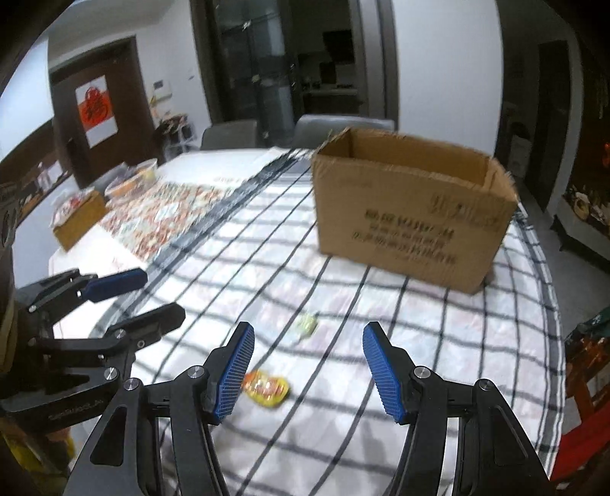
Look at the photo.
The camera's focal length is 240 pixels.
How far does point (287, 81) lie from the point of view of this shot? Roughly 1299 millimetres
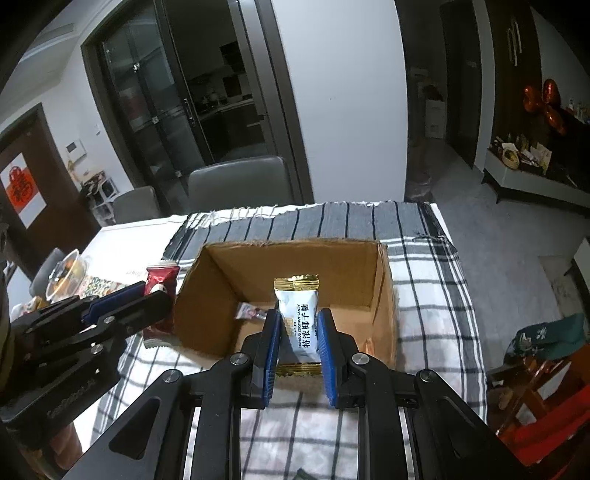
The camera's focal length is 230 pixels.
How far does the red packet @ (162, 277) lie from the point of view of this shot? Roughly 137 millimetres
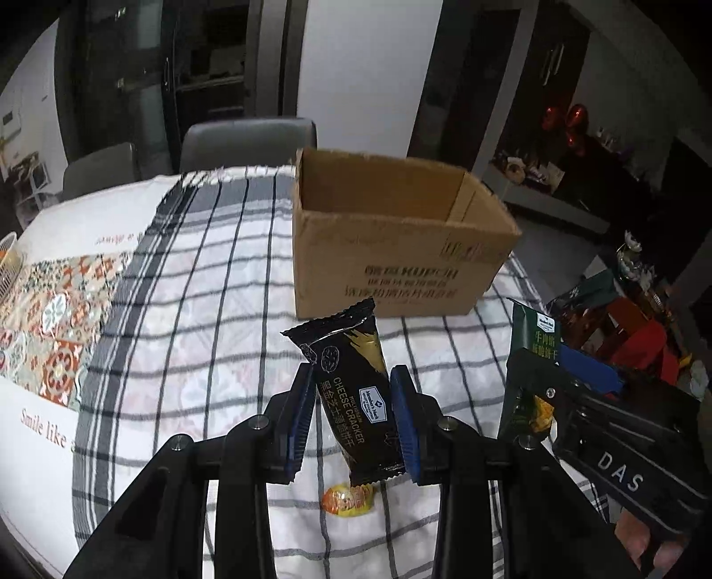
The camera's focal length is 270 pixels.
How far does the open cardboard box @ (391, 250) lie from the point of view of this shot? Roughly 243 millimetres
